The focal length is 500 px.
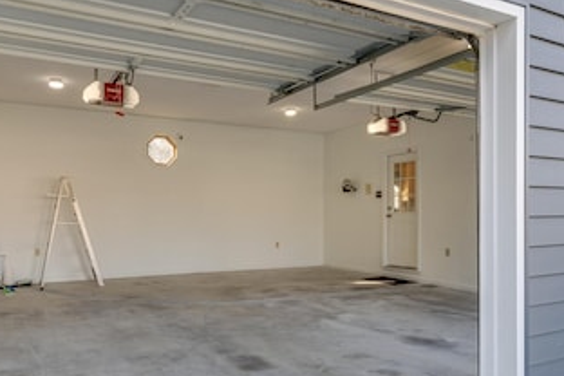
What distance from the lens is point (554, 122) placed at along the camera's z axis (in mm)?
2402

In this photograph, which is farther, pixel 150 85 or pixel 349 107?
pixel 349 107

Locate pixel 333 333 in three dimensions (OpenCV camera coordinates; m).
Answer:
(0.44, 1.27, 4.26)

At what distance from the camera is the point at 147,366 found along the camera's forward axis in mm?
3318

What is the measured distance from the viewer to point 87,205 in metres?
7.49

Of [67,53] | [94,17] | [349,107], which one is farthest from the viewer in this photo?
[349,107]

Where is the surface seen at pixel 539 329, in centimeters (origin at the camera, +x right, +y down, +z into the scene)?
(116, 65, 226)

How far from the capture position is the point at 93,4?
3209 mm

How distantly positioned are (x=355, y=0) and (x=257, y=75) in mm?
3153

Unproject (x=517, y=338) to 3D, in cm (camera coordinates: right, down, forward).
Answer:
(102, 66, 218)

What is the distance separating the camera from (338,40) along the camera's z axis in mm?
3923

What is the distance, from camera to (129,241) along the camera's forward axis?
7.81 m

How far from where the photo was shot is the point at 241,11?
3318 mm

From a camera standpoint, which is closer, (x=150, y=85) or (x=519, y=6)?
(x=519, y=6)

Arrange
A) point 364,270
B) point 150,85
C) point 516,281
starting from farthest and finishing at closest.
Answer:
point 364,270 → point 150,85 → point 516,281

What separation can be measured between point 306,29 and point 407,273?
510 cm

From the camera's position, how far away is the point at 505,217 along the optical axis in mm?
2248

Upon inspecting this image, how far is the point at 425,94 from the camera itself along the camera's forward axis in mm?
5661

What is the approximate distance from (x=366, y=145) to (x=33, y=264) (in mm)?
5640

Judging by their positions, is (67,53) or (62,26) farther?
(67,53)

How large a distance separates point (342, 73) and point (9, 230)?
17.1ft

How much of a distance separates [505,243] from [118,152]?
6623 mm

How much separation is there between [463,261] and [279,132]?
13.3 ft
